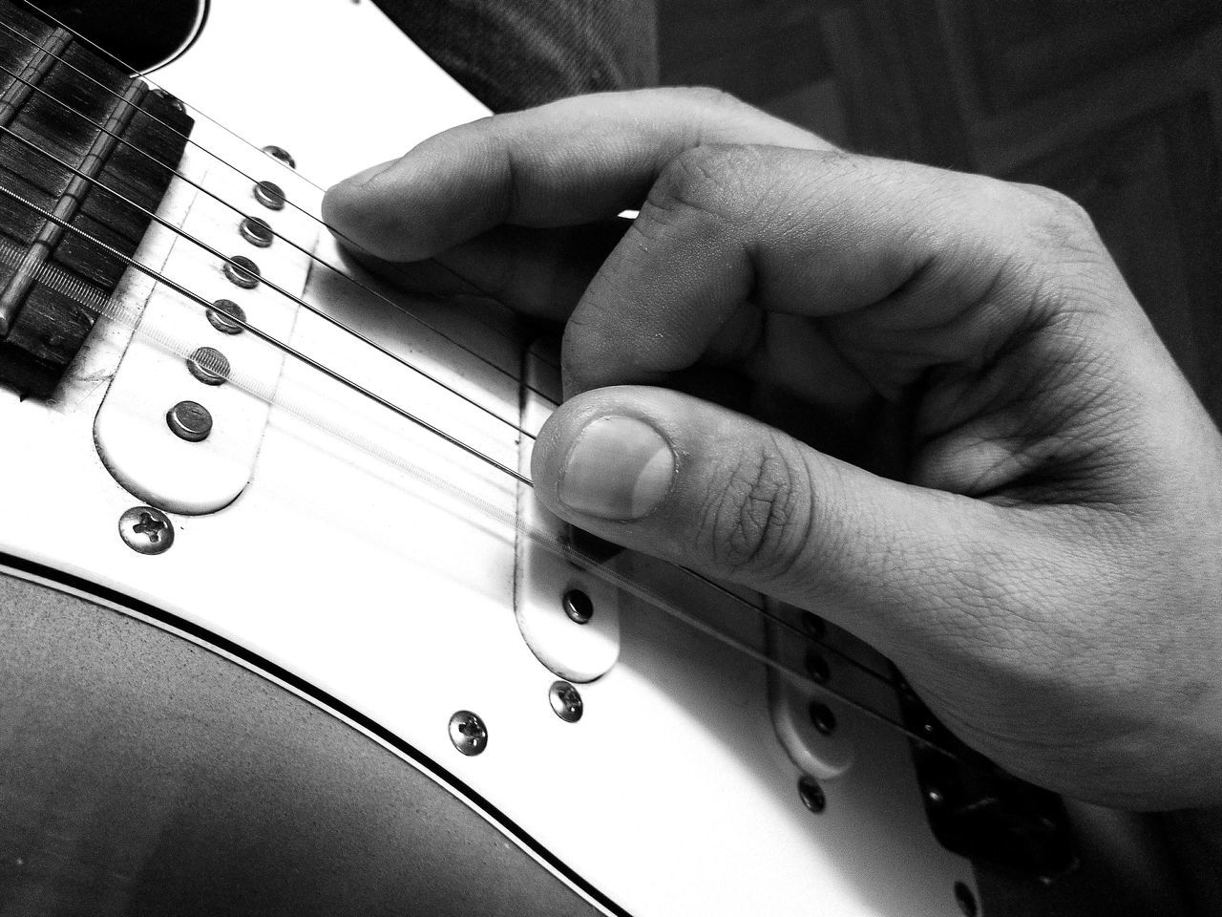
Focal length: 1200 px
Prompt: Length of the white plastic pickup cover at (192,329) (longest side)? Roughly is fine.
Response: around 0.07 metres

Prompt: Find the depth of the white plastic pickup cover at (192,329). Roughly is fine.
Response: Close to 0.23 metres.

